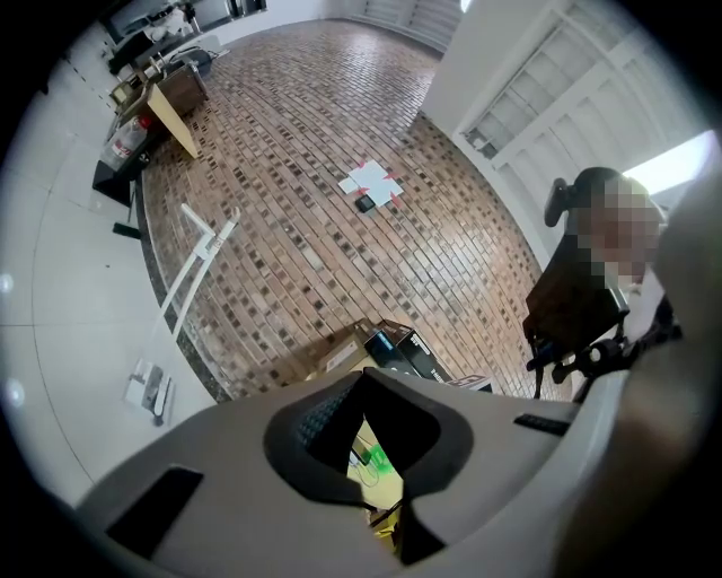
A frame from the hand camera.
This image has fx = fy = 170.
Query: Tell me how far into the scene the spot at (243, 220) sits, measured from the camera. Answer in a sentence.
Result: I'd say 80.7 centimeters.
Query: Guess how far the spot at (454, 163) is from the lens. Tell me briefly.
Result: Looks like 102.7 centimeters.
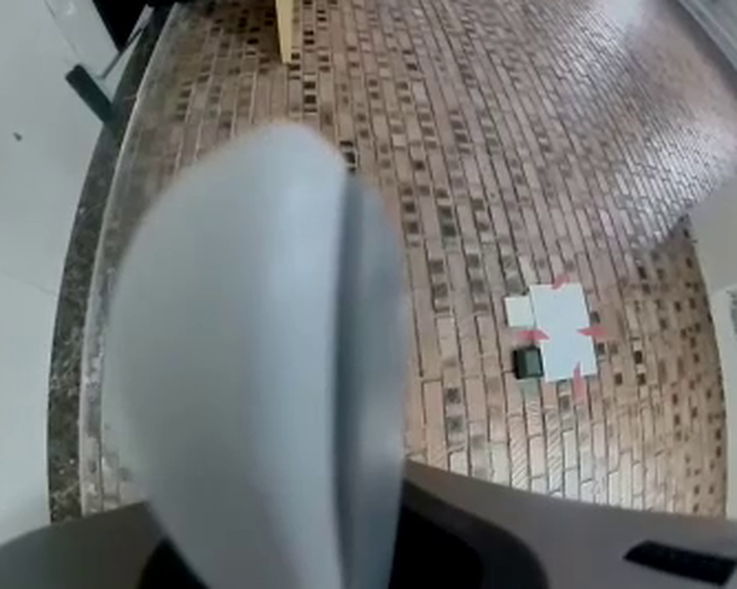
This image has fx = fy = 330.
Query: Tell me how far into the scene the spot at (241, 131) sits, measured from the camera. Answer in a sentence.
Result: I'd say 100.5 centimeters.
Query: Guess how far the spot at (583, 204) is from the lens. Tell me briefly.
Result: Looks like 111.9 centimeters.
